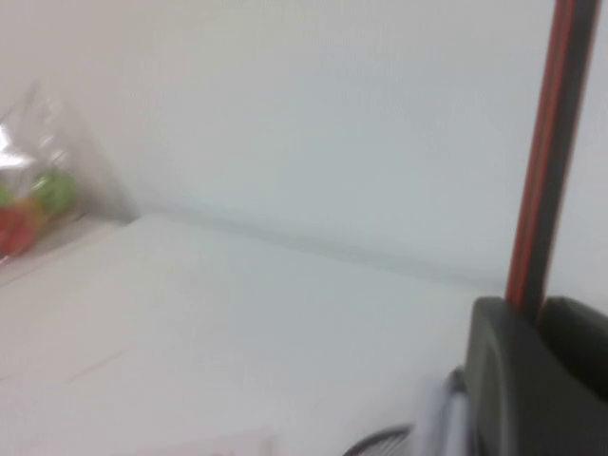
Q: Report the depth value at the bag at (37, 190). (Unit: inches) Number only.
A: 40.1
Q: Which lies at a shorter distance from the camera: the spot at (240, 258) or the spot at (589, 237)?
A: spot at (589, 237)
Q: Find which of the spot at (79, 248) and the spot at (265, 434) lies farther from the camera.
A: spot at (79, 248)
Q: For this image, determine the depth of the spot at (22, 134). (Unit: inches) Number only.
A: 40.3
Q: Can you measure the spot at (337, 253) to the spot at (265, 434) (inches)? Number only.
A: 12.5
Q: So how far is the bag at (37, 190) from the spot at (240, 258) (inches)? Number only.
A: 17.4
